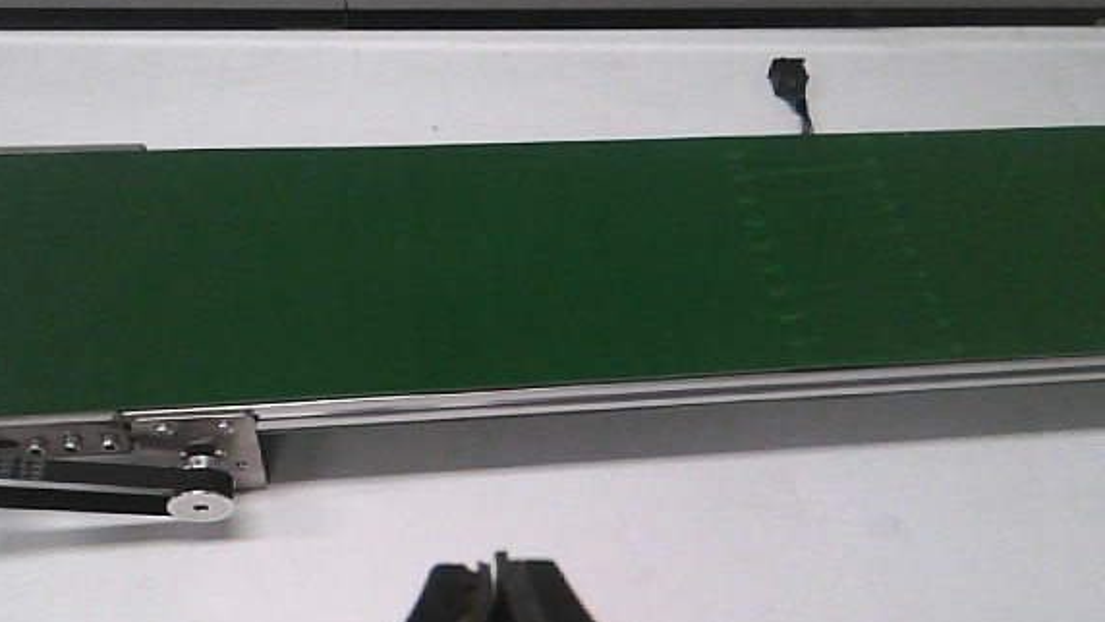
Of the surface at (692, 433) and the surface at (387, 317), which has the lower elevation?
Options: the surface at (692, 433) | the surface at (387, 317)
the surface at (692, 433)
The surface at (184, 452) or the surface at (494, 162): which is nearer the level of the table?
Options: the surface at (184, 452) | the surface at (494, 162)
the surface at (184, 452)
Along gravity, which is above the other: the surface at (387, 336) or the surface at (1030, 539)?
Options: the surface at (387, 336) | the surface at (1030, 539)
the surface at (387, 336)
